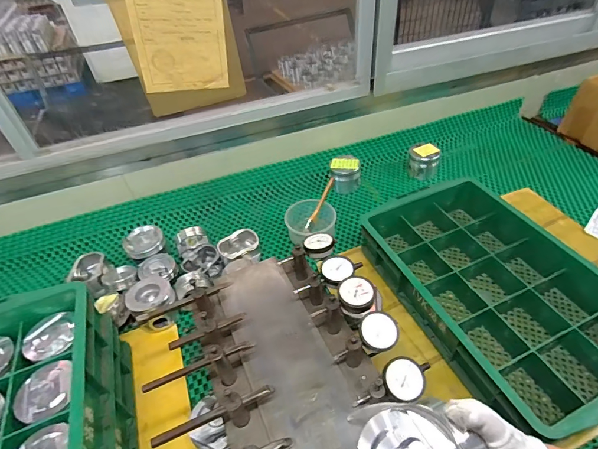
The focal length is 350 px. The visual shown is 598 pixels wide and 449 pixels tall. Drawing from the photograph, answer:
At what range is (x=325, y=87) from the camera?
96.3 centimetres

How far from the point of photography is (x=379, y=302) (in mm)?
682

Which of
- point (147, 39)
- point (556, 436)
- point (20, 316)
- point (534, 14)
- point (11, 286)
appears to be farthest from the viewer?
point (534, 14)

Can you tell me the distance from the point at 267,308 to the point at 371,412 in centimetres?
30.6

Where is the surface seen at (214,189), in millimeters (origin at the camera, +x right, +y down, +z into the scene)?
(-236, -98, 999)

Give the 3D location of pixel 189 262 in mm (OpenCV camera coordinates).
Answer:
(-252, 88, 825)

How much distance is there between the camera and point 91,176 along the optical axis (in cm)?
105.4

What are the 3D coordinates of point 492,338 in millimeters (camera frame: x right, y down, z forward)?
(359, 213, 646)

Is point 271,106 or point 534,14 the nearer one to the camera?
point 271,106

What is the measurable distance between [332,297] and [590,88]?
44.92 inches

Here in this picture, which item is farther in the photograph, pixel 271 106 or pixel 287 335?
pixel 271 106

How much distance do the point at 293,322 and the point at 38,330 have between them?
1.332 ft

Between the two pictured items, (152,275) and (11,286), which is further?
(11,286)

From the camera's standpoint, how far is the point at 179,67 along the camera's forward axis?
0.788 m

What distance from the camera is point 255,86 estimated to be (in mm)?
2078

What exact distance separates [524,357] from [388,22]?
0.790 meters

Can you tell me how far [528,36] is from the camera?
1.358 metres

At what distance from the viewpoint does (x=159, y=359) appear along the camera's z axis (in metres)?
0.691

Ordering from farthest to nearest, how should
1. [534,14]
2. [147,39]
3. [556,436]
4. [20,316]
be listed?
[534,14] → [147,39] → [20,316] → [556,436]

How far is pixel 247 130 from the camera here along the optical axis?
103.3cm

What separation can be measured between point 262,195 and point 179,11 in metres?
0.481

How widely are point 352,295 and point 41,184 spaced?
35.93 inches

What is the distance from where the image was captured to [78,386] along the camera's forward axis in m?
0.468
